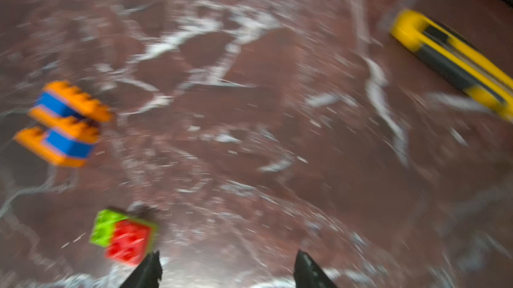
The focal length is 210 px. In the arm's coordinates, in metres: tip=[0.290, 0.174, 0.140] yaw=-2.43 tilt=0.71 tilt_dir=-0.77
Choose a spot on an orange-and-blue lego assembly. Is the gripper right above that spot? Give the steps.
Orange-and-blue lego assembly: at (64, 124)
Going straight down, the gripper lands at: (236, 226)
Gap right in the image ≈ -0.188 m
Gap up in the image ≈ 0.102 m
Image right, in the arm's axes = (cos(yaw), sin(yaw)) = (cos(-2.43), sin(-2.43)) = (-0.757, -0.653)
Image up, in the arm's axes = (-sin(yaw), cos(yaw)) = (0.653, -0.757)
Move = gap right × image right + gap up × image up = -0.188 × (-0.757, -0.653) + 0.102 × (0.653, -0.757) = (0.209, 0.046) m
Goal = tip + move = (0.290, 0.174) + (0.209, 0.046) = (0.499, 0.220) m
Distance to move = √(0.209² + 0.046²) = 0.214 m
Lined up (within 0.02 m)? 0.214 ≥ 0.02, so no
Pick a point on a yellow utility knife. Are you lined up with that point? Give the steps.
Yellow utility knife: at (456, 59)
Going straight down, the gripper lands at: (236, 226)
Gap right in the image ≈ 0.220 m
Gap up in the image ≈ 0.152 m
Image right, in the arm's axes = (cos(yaw), sin(yaw)) = (cos(-2.43), sin(-2.43)) = (-0.757, -0.653)
Image up, in the arm's axes = (-sin(yaw), cos(yaw)) = (0.653, -0.757)
Move = gap right × image right + gap up × image up = 0.220 × (-0.757, -0.653) + 0.152 × (0.653, -0.757) = (-0.067, -0.259) m
Goal = tip + move = (0.290, 0.174) + (-0.067, -0.259) = (0.223, -0.085) m
Distance to move = √((-0.067)² + (-0.259)²) = 0.268 m
Lined up (within 0.02 m)? 0.268 ≥ 0.02, so no
